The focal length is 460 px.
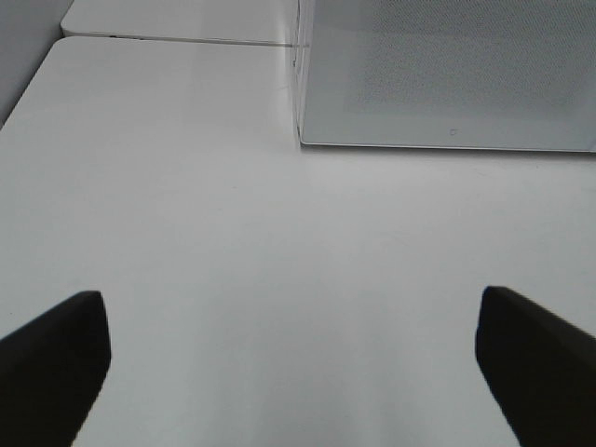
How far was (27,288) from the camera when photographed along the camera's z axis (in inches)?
15.88

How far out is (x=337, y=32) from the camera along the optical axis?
41.3 cm

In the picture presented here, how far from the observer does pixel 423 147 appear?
0.530 m

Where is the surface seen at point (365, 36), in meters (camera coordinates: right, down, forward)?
(0.063, -0.153, 0.424)

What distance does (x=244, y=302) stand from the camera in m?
0.405

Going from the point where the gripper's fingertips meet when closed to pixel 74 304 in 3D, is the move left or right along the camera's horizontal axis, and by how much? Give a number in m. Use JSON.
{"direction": "left", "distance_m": 0.051}

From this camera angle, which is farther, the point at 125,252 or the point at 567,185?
the point at 567,185

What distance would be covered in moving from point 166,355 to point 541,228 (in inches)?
15.04

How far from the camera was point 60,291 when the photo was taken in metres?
0.403

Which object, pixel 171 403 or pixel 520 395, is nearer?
pixel 520 395

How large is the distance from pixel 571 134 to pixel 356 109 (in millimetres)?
247

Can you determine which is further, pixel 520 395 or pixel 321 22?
pixel 321 22

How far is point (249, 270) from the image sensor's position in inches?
16.83

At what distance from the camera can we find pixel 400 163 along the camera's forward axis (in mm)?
530

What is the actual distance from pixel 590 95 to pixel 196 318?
17.76 inches

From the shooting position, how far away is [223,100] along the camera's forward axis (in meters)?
0.599

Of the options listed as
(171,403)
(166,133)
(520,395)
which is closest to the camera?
(520,395)

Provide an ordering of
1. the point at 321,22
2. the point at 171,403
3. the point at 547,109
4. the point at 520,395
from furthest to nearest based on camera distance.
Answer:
the point at 547,109
the point at 321,22
the point at 171,403
the point at 520,395

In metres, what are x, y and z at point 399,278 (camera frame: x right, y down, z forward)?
(0.095, 0.070, 0.428)

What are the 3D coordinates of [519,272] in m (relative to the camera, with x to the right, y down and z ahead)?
(0.211, 0.065, 0.438)

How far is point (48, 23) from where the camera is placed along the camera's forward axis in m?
0.670

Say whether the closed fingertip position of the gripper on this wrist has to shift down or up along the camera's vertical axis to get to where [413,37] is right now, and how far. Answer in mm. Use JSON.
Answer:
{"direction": "up", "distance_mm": 184}

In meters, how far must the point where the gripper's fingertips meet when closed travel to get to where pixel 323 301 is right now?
0.295

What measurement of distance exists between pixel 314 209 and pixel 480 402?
22.8 centimetres

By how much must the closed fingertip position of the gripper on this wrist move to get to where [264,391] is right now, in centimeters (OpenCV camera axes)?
(-2.5, 11.3, 23.4)

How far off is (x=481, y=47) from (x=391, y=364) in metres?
0.300

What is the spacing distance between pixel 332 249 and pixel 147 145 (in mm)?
252
